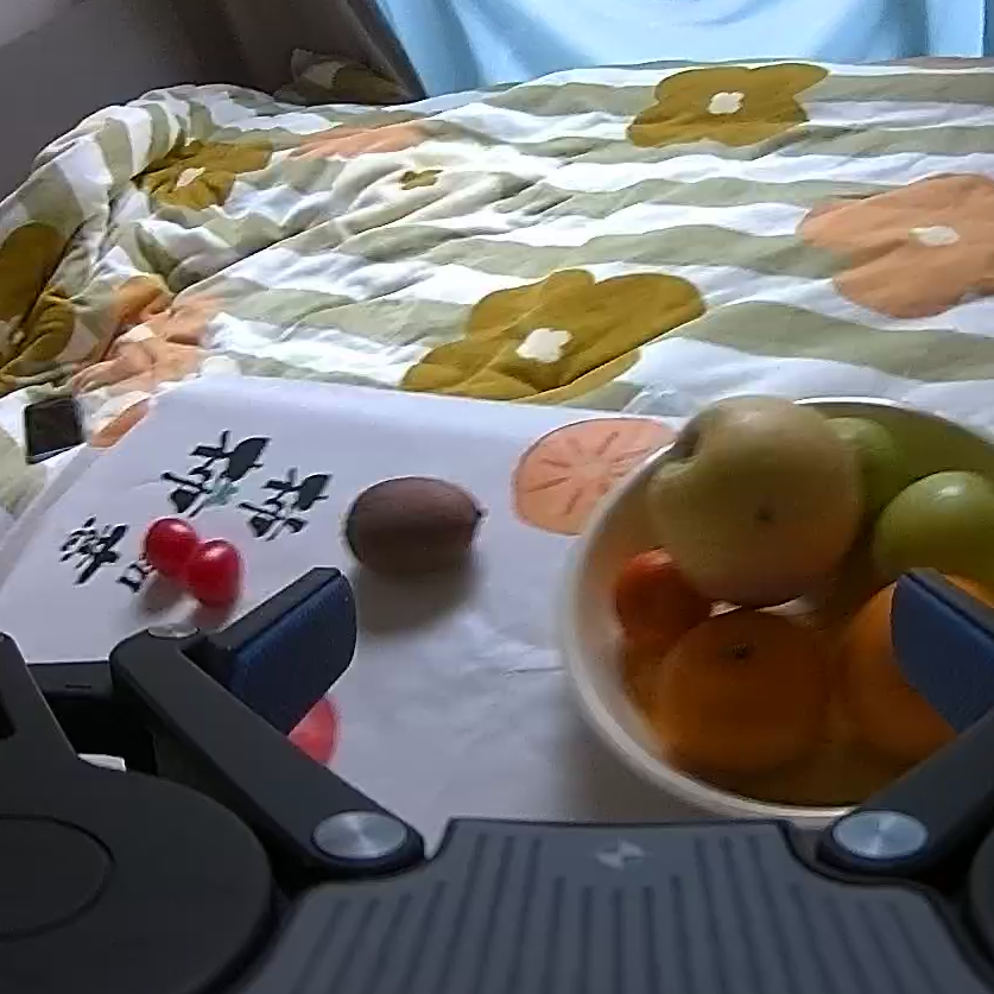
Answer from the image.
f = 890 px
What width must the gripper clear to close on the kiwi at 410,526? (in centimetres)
About 4.5 cm.
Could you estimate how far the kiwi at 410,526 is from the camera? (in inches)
15.3 in from the camera.
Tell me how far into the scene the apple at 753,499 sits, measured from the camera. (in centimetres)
About 27.8 cm.
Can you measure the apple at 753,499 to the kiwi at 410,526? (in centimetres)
Around 17.8 cm.
